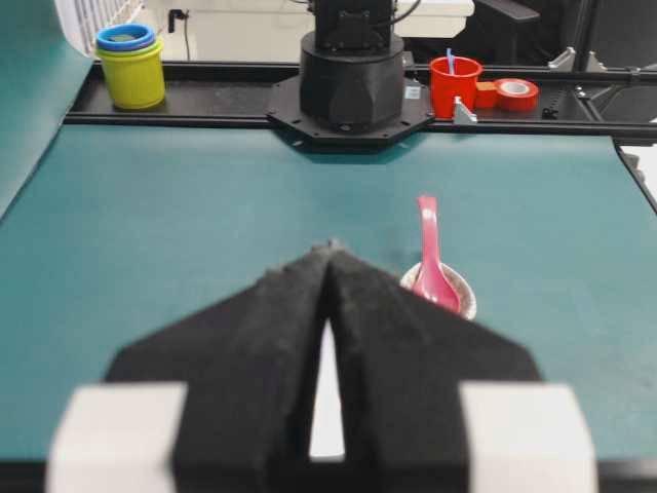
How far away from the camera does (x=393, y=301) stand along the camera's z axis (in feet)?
0.281

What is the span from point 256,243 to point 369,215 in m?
0.117

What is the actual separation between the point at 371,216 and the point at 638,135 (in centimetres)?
37.8

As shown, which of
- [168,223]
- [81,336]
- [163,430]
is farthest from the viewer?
[168,223]

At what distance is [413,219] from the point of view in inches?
24.84

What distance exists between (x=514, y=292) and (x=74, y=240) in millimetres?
394

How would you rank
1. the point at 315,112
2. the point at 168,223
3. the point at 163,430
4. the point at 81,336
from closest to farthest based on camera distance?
the point at 163,430 < the point at 81,336 < the point at 168,223 < the point at 315,112

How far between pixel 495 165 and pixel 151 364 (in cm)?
68.6

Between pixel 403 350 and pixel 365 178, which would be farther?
pixel 365 178

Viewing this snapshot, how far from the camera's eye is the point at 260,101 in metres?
0.847

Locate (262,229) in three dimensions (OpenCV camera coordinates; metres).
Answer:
(-0.051, -0.012, 0.614)

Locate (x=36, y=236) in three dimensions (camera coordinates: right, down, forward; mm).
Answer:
(-260, -5, 604)

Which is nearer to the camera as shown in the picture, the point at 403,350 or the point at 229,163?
the point at 403,350

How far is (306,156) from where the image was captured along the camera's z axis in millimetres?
728

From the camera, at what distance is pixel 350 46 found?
73.6 cm

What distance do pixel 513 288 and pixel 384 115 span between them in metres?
0.293

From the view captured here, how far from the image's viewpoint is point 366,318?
0.080 metres

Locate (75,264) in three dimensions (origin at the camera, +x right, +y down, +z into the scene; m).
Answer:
(-0.211, 0.020, 0.571)

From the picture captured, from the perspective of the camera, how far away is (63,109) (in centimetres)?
77.8

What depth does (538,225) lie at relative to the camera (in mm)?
620

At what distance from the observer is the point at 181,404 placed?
61mm

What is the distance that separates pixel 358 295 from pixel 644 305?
0.512 metres

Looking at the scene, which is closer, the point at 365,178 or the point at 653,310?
the point at 653,310
